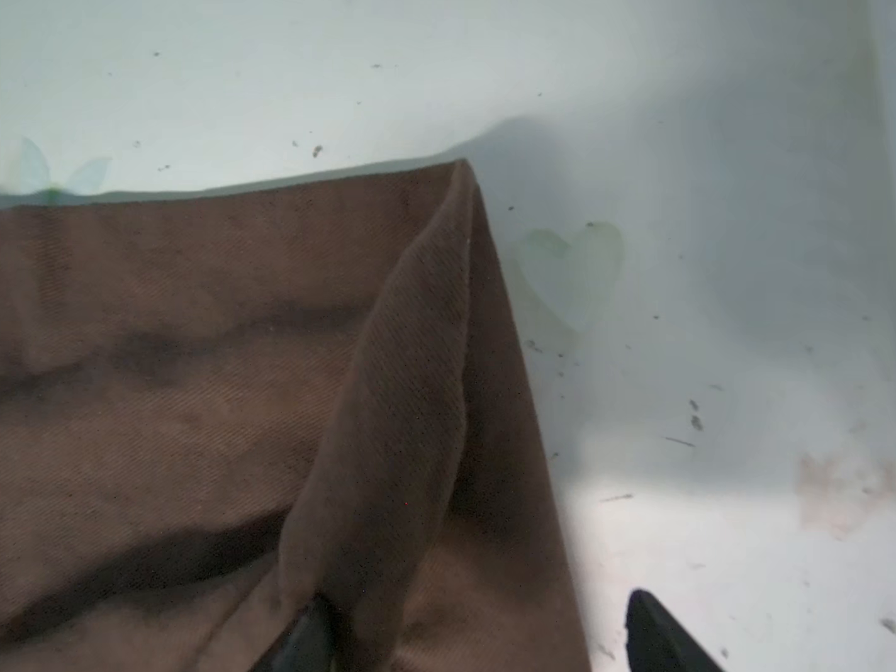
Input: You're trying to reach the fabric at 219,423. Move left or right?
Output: left
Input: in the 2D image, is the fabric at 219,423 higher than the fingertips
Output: yes
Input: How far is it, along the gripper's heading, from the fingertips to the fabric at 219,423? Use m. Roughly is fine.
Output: 0.05
